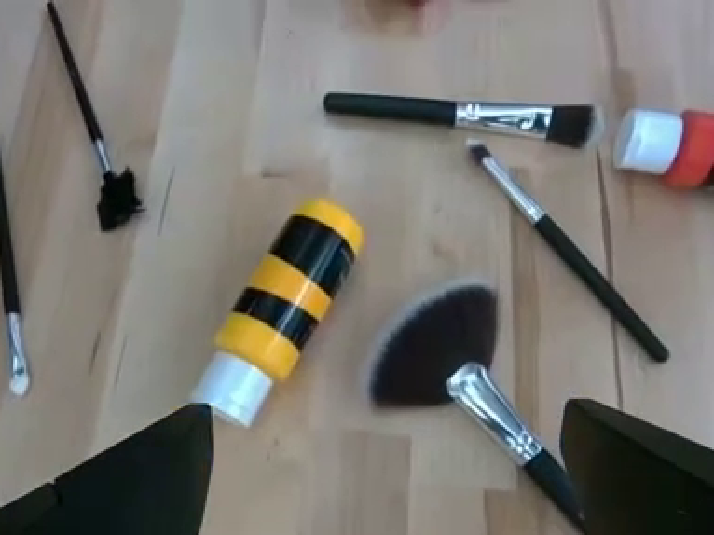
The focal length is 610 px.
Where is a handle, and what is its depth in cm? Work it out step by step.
Location: (420, 110)
Edge pixels: (325, 100), (455, 114)
Apparent size = √((455 - 325)² + (114 - 100)²) = 131 px
Actual size ≈ 6.5 cm
Depth = focal length · actual size / apparent size = 610 · 6.5 / 131 = 30.3 cm
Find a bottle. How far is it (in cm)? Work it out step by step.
Location: (297, 280)
Edge pixels: (217, 414), (340, 209)
Apparent size = √((340 - 217)² + (414 - 209)²) = 239 px
Actual size ≈ 9.8 cm
Depth = focal length · actual size / apparent size = 610 · 9.8 / 239 = 25.0 cm
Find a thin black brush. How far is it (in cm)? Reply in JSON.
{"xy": [118, 205], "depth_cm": 28.8}
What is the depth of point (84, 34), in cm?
33.2
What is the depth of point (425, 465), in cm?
25.1
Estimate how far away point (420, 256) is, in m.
0.283
